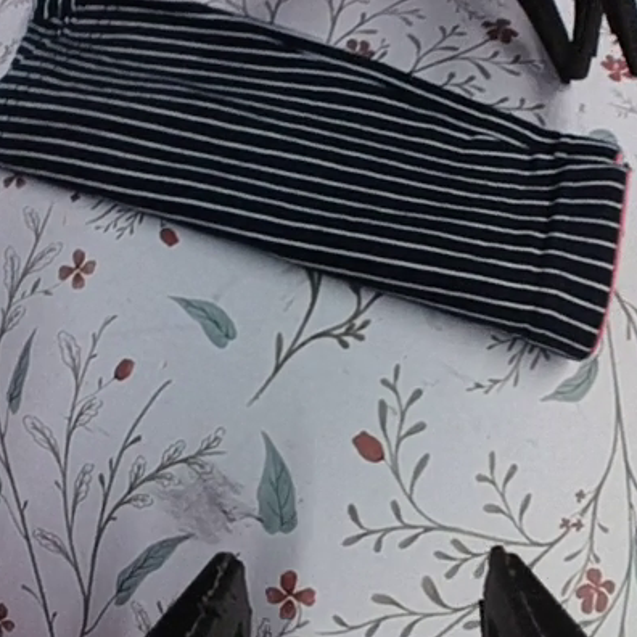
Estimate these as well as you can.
Question: If the floral table cover at <108, 396> were pushed directly away from the centre of the photo, which way would it move in the image, right or left?
Answer: left

Question: Placing a thin print of this photo face up on a lightbox and looking down, which side would the floral table cover at <108, 396> appear on: right or left?
Answer: left

